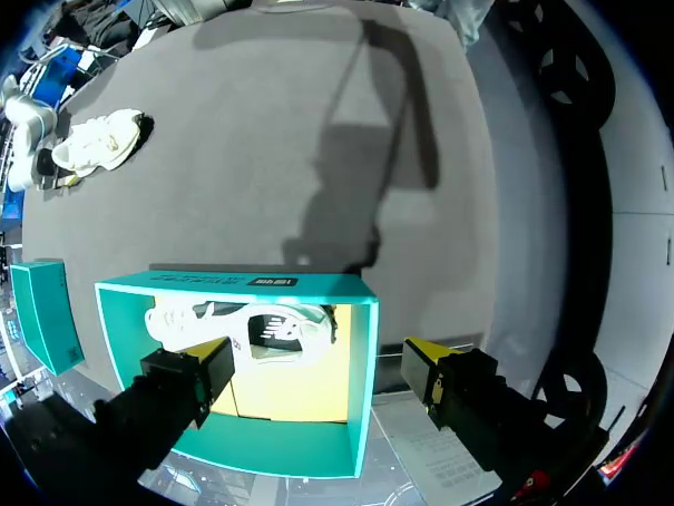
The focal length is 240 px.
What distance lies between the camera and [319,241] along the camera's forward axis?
34.4 centimetres

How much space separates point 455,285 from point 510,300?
0.519 feet

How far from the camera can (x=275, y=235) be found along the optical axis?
1.114ft

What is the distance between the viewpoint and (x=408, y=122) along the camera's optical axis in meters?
0.338

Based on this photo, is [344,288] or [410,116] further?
[410,116]

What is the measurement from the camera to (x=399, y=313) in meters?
0.361

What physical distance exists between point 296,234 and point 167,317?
230 millimetres

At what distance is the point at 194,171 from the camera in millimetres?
323

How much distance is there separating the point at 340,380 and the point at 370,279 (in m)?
0.181

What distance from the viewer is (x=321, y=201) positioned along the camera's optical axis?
13.39 inches

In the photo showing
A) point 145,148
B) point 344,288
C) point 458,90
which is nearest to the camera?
point 344,288

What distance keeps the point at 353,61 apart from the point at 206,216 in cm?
37.4

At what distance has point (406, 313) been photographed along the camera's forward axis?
36.1 centimetres

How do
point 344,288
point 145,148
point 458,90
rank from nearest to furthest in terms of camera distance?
point 344,288 < point 145,148 < point 458,90

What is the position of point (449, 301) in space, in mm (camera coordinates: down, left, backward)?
(82, -193, -366)

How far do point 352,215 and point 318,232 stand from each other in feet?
0.185

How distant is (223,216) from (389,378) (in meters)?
0.386

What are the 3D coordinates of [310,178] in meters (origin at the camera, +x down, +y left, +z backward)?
(-0.110, 0.039, -0.337)

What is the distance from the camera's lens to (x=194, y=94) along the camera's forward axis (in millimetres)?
309

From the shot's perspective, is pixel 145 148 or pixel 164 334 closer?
pixel 164 334

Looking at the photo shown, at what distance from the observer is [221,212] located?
0.331 meters

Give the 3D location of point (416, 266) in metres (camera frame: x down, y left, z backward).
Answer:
(0.022, -0.124, -0.356)

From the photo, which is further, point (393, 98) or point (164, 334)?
point (393, 98)
